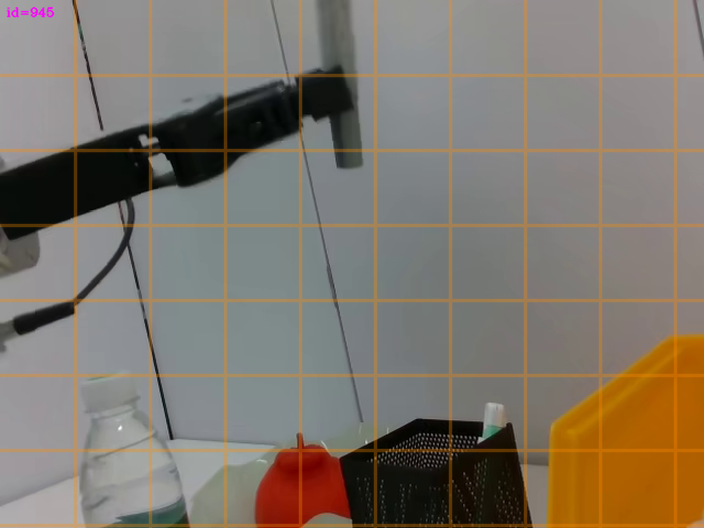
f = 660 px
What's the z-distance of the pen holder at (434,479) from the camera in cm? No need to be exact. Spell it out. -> thirty-three centimetres
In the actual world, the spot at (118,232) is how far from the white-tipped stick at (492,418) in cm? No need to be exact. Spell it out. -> seventy-six centimetres
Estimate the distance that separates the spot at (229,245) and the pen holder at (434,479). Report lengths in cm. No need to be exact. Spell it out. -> fifty-six centimetres
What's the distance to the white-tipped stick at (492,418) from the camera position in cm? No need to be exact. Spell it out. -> thirty-seven centimetres
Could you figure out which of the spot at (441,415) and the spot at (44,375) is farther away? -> the spot at (44,375)
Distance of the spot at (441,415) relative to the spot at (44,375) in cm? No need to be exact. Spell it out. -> fifty-five centimetres
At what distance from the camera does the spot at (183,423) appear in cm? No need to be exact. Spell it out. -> ninety-nine centimetres
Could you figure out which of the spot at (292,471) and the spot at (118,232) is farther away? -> the spot at (118,232)
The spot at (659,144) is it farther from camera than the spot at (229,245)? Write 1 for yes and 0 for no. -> 0
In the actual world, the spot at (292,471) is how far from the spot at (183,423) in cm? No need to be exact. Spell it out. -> fifty centimetres
